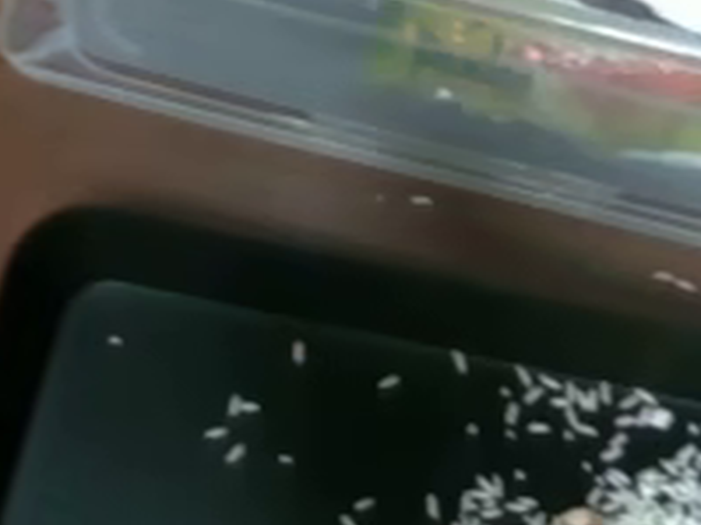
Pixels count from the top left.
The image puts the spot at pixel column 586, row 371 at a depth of 36.1cm.
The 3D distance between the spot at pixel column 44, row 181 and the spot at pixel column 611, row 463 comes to 20.3cm.
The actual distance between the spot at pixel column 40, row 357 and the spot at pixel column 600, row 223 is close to 18.6cm.
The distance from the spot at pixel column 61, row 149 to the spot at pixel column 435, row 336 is 13.8cm.
